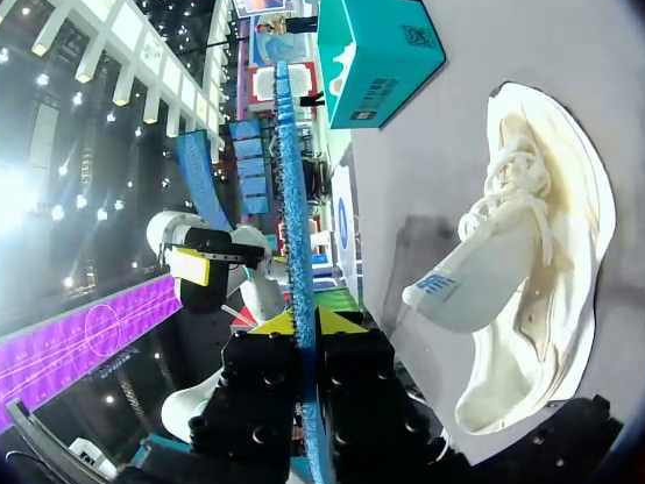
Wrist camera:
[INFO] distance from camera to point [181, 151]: 6.39 meters
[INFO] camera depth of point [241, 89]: 6.77 meters
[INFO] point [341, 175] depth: 5.02 meters
